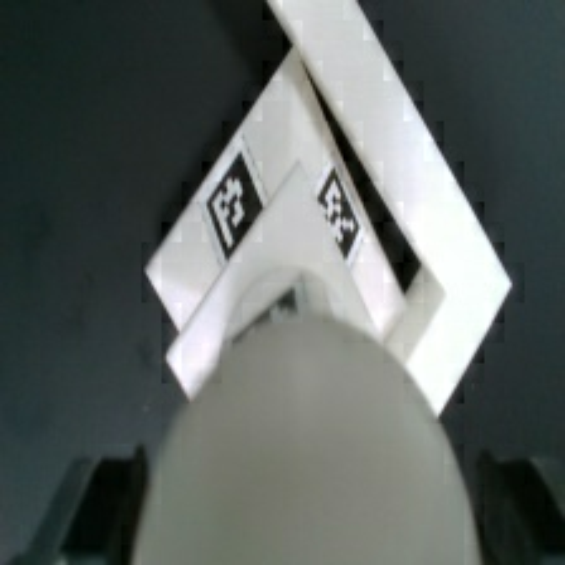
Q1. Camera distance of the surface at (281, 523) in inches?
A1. The depth is 3 inches.

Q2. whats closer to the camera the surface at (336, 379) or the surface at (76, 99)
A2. The surface at (336, 379) is closer to the camera.

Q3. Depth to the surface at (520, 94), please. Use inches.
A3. Close to 7 inches.

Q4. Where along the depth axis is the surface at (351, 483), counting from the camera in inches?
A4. It's about 3 inches away.

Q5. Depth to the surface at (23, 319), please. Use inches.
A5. Roughly 7 inches from the viewpoint.

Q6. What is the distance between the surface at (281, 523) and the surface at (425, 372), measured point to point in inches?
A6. I'd say 5 inches.

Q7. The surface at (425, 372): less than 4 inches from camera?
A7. No.

